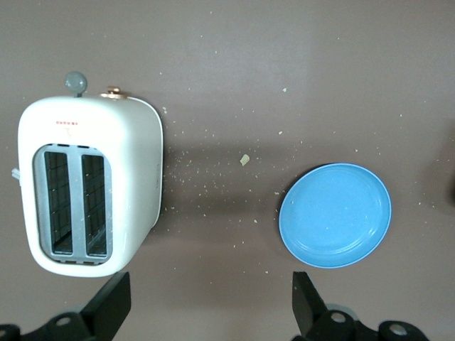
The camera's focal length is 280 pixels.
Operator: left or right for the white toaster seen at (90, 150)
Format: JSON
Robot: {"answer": "left"}
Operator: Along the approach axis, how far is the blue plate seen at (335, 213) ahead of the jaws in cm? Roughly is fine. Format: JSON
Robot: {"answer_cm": 33}
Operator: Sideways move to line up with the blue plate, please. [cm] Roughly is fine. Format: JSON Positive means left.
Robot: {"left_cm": -20}
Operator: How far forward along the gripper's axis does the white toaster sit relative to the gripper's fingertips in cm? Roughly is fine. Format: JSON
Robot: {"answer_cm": 15}
